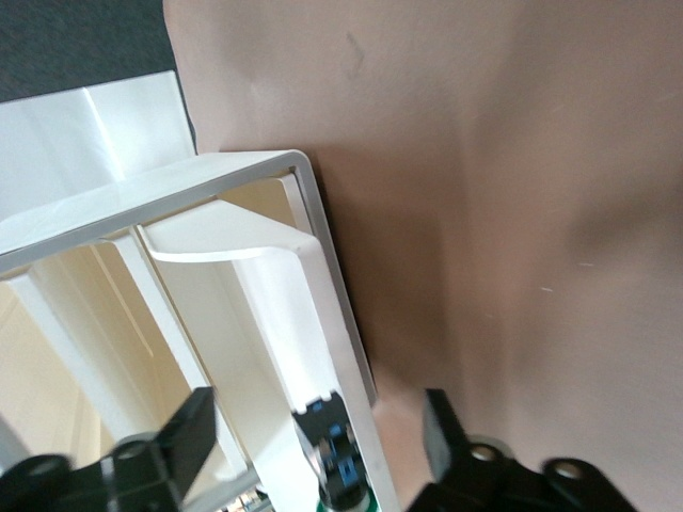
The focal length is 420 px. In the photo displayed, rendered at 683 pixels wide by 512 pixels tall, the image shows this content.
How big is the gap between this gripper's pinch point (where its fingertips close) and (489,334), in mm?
121

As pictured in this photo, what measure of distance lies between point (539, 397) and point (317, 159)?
241mm

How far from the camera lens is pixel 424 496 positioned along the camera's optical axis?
8.6 cm

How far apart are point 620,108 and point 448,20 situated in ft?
0.277

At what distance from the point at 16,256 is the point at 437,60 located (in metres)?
0.279

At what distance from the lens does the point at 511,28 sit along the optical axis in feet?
0.514

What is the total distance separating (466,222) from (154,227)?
0.206 metres

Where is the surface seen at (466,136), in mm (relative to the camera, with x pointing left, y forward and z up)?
(-58, 197, 59)

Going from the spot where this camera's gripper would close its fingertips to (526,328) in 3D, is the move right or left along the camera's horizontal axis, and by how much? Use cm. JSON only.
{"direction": "right", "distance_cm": 10.3}

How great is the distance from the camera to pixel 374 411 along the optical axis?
1.532 feet

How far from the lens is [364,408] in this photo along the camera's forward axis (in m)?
0.205

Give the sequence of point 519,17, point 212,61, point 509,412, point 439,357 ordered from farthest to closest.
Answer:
point 212,61
point 439,357
point 509,412
point 519,17

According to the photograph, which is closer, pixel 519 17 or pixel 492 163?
pixel 519 17

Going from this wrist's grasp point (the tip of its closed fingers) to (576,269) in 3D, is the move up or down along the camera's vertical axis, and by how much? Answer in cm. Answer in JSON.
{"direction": "up", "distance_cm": 5.9}

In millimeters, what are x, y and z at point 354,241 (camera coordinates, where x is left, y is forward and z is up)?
(-8, 346, 16)

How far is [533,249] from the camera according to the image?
0.188 m

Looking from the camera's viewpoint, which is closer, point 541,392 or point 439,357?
point 541,392

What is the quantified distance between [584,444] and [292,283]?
0.166 m

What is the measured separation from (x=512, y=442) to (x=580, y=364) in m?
0.095

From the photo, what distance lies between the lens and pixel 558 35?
14.3 centimetres

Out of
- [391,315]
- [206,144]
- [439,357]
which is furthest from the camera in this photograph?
[206,144]

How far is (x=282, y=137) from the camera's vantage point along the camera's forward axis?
15.59 inches

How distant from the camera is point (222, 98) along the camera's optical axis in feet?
1.703

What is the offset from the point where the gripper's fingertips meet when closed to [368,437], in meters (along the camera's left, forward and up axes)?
(-0.023, 0.049, -0.029)

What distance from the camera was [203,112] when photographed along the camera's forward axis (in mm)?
631

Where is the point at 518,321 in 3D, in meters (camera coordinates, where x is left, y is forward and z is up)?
(-0.090, 0.213, -0.032)

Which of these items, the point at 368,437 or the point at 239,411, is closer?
the point at 368,437
